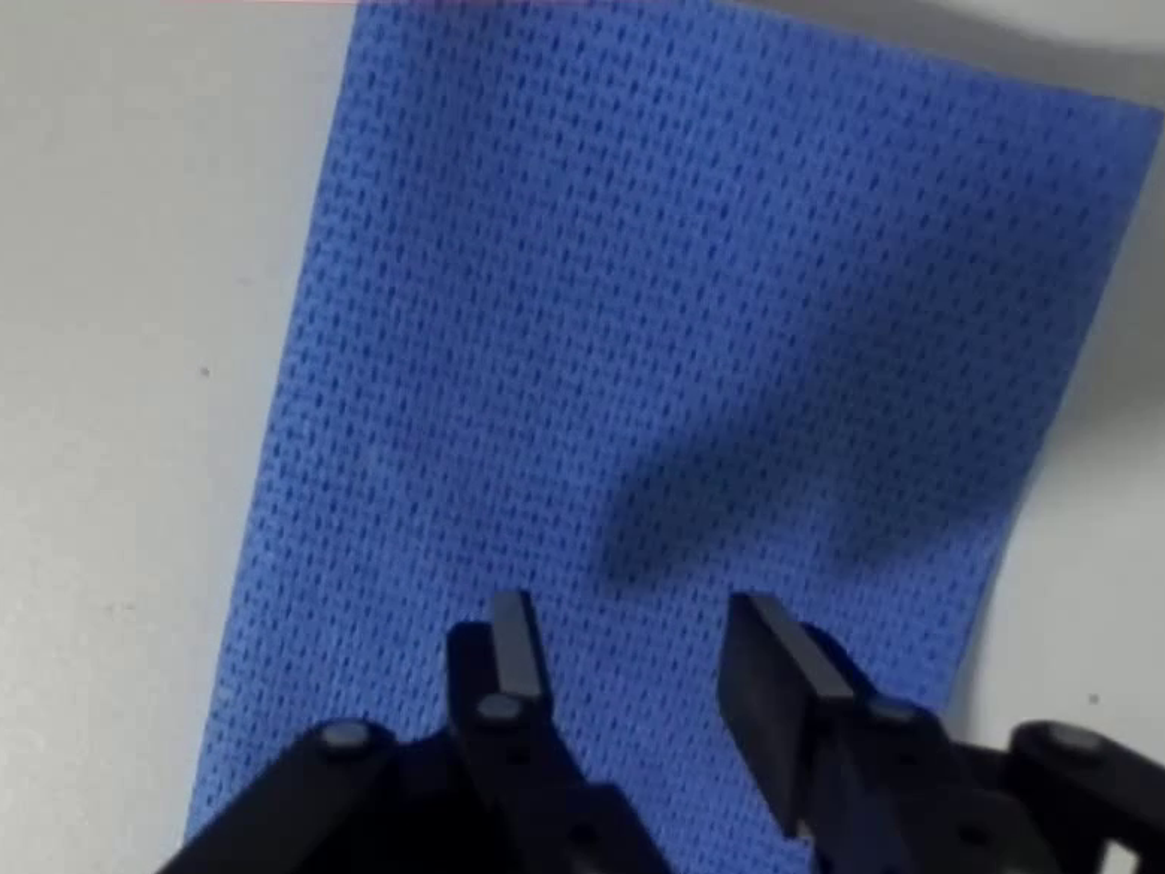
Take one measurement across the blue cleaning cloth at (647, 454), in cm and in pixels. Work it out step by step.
Physical span: about 13.3 cm
Endpoints: (280, 377), (1005, 530)
Apparent span = sqrt((1005 - 280)^2 + (530 - 377)^2) = 741 px
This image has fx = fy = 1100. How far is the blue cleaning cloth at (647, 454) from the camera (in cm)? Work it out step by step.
Distance from the camera = focal length * physical span / apparent span = 1100 * 13.3 / 741 = 19.7 cm
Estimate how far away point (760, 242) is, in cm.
18.4
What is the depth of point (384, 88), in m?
0.17
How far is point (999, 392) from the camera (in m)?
0.19
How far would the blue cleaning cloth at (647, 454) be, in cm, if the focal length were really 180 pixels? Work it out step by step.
Distance from the camera = focal length * physical span / apparent span = 180 * 13.3 / 741 = 3.2 cm
